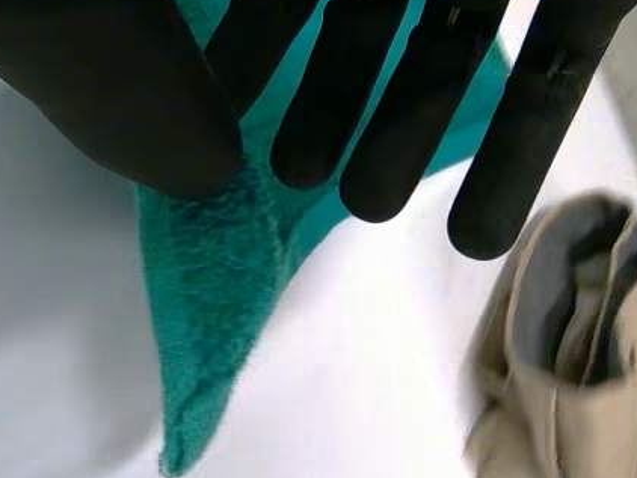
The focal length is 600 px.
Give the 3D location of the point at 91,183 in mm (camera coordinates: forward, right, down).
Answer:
(185, -72, -18)

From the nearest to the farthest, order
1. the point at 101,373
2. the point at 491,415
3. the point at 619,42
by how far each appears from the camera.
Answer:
1. the point at 101,373
2. the point at 491,415
3. the point at 619,42

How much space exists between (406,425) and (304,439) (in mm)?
62

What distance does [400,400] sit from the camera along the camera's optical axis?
0.273 meters

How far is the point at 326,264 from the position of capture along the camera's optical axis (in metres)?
0.255

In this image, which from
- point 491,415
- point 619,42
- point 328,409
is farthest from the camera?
point 619,42

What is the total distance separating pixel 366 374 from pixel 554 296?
149 millimetres

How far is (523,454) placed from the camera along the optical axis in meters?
0.303

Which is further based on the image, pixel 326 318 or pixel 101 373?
pixel 326 318

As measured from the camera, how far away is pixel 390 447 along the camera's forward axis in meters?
0.265

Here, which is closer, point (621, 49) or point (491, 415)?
point (491, 415)

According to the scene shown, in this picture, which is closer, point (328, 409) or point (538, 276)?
point (328, 409)

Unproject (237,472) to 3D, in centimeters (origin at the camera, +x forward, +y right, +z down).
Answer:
(21.0, -2.9, 8.3)

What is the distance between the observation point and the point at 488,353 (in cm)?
32.0

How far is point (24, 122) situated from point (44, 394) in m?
0.081

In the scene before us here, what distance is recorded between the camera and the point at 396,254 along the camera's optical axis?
0.950 feet

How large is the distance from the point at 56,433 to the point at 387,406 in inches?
5.71

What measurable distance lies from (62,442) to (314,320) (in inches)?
4.21

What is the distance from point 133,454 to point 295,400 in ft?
0.226

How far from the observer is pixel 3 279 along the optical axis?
0.542 feet

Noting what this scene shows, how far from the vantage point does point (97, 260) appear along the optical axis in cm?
18.2

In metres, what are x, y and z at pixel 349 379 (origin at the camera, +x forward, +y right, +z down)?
(0.253, 0.013, 0.060)

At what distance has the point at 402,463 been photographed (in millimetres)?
269
